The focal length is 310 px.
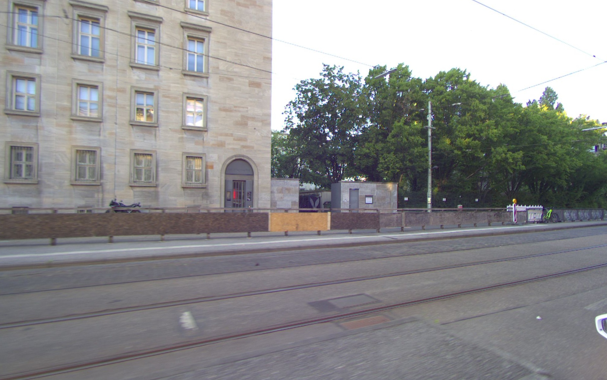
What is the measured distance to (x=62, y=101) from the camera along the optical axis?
20.4 metres

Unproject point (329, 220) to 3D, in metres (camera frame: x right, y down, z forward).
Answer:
(1.05, 1.19, 12.62)

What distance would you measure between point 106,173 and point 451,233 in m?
21.3

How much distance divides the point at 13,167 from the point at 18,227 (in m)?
15.2

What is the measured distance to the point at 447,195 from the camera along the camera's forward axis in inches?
1299

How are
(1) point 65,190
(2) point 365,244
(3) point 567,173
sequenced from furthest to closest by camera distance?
(3) point 567,173
(1) point 65,190
(2) point 365,244

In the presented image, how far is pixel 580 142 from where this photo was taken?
41.9 m

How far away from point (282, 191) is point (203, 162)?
6.57m

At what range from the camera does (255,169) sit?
975 inches

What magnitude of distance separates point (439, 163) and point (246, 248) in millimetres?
29585

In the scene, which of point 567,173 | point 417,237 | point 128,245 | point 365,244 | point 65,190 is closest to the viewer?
point 128,245

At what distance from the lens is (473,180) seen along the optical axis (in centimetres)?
3617

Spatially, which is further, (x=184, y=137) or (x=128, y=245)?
(x=184, y=137)

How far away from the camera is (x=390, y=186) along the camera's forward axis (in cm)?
2955

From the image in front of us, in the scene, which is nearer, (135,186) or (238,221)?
(238,221)

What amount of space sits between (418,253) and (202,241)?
631 cm

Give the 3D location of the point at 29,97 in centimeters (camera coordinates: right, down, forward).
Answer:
(-1757, -570, 2035)

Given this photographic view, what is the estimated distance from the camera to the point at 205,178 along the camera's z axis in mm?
23432

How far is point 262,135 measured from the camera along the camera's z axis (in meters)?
25.1

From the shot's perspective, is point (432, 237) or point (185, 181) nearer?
point (432, 237)

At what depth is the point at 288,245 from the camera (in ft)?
30.8

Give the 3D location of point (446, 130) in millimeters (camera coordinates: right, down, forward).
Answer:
(15019, -5990, 32856)

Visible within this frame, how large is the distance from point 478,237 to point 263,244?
862 cm
